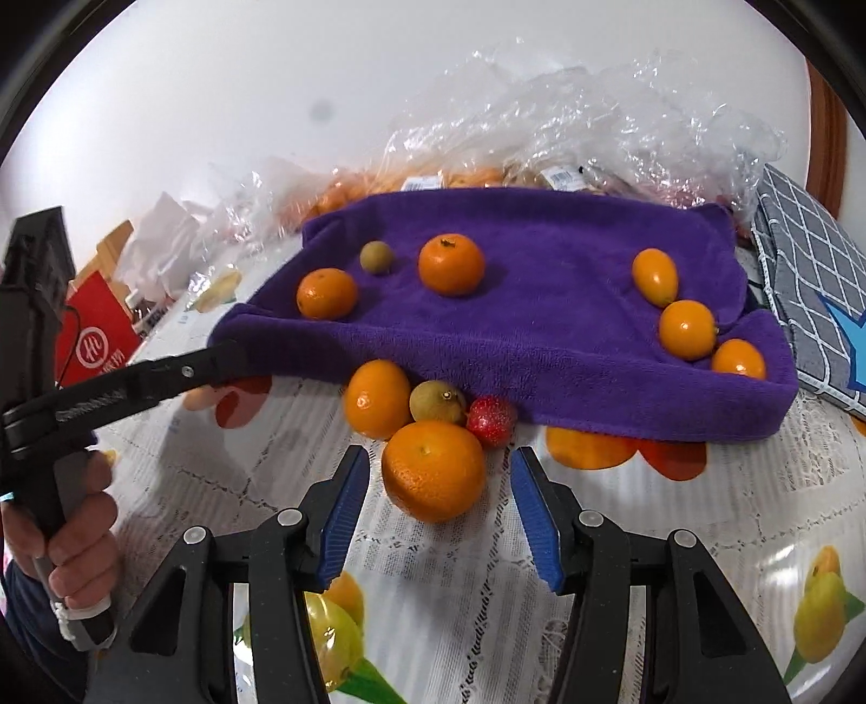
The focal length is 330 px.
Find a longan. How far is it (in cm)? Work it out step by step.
Pixel: (437, 402)
Endpoints: (409, 399), (466, 405)
Size in pixels = √((466 - 409)² + (405 - 399)²) = 57 px
Physical size ≈ 2.4 cm
Depth = focal length × physical size / size in pixels = 330 × 2.4 / 57 = 13.9 cm
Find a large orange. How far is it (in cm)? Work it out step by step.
Pixel: (433, 470)
Endpoints: (381, 472), (486, 470)
Size in pixels = √((486 - 381)² + (472 - 470)²) = 105 px
Physical size ≈ 3.8 cm
Depth = focal length × physical size / size in pixels = 330 × 3.8 / 105 = 11.9 cm
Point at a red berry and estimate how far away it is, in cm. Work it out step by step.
Pixel: (491, 421)
Endpoints: (467, 415), (513, 430)
Size in pixels = √((513 - 467)² + (430 - 415)²) = 48 px
Physical size ≈ 2.0 cm
Depth = focal length × physical size / size in pixels = 330 × 2.0 / 48 = 13.8 cm
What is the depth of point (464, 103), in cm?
30.9
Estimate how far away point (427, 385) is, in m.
0.144
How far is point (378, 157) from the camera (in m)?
0.366
